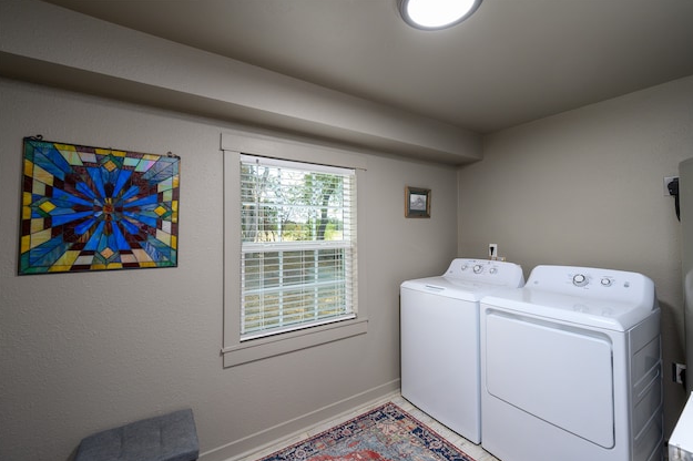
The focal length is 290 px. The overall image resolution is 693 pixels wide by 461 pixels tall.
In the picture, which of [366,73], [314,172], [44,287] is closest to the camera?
[44,287]

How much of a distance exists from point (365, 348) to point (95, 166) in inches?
85.7

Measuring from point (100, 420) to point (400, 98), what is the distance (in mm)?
2639

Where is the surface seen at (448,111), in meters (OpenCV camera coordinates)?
(0.84, -0.98, 2.35)

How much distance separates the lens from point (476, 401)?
1.93m

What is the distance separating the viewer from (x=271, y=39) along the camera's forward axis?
147 centimetres

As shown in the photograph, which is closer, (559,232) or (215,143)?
(215,143)

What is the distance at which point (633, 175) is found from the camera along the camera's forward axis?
2.00 meters

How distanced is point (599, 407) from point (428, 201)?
1.93 m

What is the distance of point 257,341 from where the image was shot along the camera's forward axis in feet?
6.27

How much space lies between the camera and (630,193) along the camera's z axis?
2.01m

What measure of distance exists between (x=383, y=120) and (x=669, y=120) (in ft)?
6.11

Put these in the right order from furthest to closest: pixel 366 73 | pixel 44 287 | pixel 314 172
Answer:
pixel 314 172, pixel 366 73, pixel 44 287

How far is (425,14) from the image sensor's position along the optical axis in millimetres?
1273

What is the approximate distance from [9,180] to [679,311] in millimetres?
3766

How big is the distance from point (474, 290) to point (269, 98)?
6.13 feet

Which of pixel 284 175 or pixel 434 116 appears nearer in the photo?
pixel 284 175

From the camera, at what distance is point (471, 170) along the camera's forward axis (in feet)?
9.99

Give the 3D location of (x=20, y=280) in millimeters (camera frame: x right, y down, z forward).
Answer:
(-1512, 234, 1353)

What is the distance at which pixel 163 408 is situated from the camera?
1.64m

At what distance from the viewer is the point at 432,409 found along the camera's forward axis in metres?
2.22

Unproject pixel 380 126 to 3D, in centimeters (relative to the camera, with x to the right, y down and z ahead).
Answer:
(26, -79, 219)

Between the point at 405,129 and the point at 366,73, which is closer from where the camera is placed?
the point at 366,73
